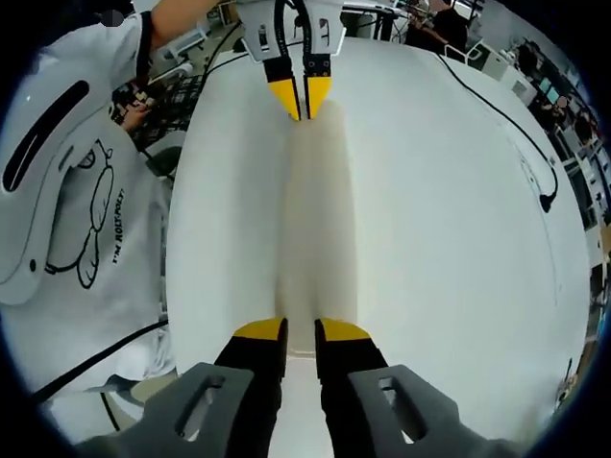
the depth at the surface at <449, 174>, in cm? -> 18.7 cm
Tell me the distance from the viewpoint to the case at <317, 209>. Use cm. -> 14.9 cm
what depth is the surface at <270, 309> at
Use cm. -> 14.9 cm
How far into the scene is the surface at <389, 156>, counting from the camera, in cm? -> 19.4 cm
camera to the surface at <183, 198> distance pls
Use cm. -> 18.6 cm
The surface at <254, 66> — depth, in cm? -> 27.9 cm
